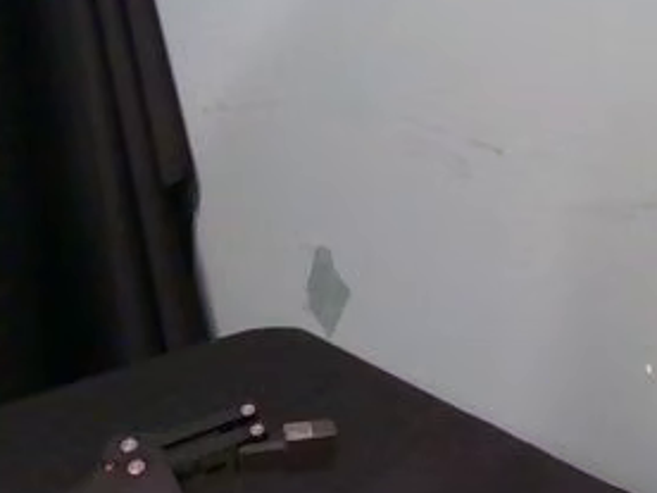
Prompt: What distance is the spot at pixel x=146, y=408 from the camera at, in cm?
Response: Roughly 68.9 cm.

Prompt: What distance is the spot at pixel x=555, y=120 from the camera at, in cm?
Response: Roughly 48.6 cm.

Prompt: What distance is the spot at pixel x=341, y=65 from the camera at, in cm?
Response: Roughly 65.1 cm.

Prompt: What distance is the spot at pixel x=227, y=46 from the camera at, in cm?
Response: Roughly 79.6 cm.

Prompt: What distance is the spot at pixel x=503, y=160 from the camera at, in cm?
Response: Roughly 53.1 cm.

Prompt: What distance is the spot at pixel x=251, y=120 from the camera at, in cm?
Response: Roughly 79.3 cm.

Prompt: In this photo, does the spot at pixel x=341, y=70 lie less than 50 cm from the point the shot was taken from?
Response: No.

